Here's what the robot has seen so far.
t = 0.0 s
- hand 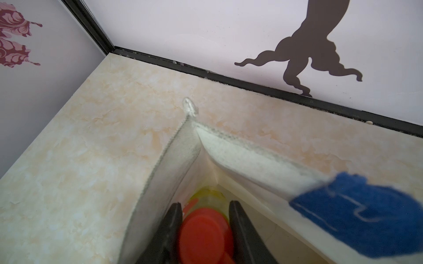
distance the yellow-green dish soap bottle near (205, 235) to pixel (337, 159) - 32.2 centimeters.
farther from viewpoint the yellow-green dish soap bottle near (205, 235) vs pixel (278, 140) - Pixel (278, 140).
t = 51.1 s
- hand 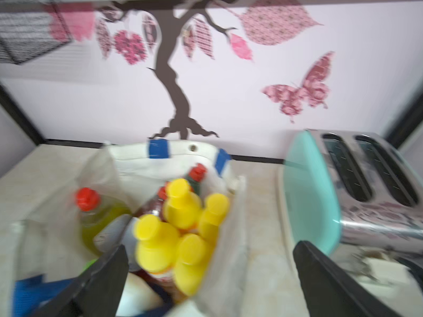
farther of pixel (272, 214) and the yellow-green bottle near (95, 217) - Pixel (272, 214).
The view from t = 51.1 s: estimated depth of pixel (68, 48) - 47.4 centimeters.
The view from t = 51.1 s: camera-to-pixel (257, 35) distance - 40.1 centimeters.
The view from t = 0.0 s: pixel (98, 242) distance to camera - 27.2 centimeters.
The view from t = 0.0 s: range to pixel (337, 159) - 27.7 centimeters.
